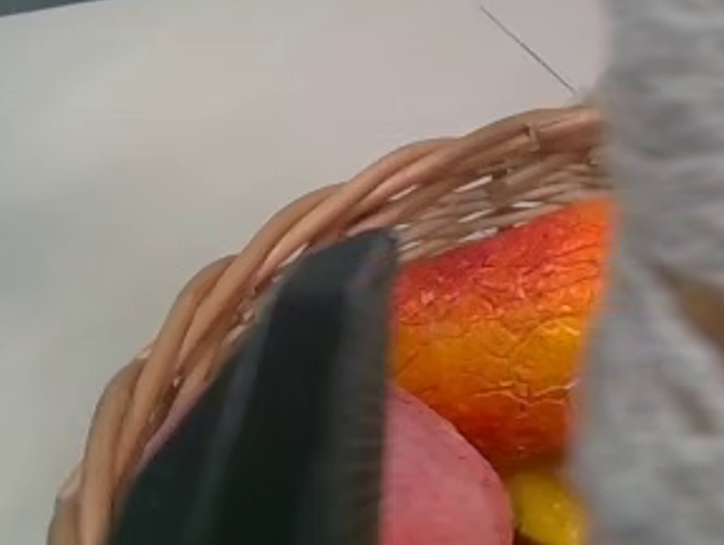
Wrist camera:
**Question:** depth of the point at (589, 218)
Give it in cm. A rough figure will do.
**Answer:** roughly 20 cm

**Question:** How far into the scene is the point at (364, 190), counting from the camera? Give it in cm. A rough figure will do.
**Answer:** roughly 22 cm

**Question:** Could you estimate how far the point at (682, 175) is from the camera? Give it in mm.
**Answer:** roughly 63 mm

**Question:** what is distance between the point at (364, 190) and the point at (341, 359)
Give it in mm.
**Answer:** roughly 149 mm

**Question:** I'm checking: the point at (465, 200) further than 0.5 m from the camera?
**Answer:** no

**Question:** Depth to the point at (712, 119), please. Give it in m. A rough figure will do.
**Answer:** roughly 0.06 m

